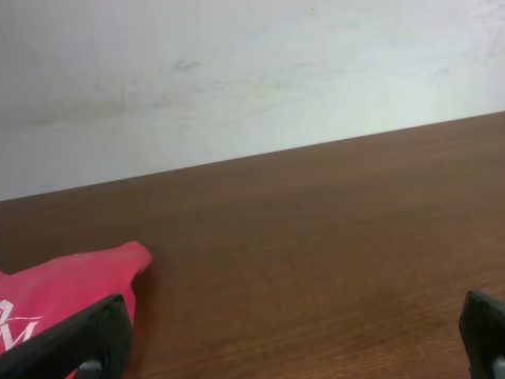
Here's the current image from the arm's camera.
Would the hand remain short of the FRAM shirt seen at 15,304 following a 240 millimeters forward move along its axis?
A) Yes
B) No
B
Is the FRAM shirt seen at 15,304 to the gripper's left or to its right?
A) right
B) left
B
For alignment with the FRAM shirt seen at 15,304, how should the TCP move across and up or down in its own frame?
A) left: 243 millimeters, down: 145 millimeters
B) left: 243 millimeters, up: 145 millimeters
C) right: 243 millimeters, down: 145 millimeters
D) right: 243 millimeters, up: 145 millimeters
A
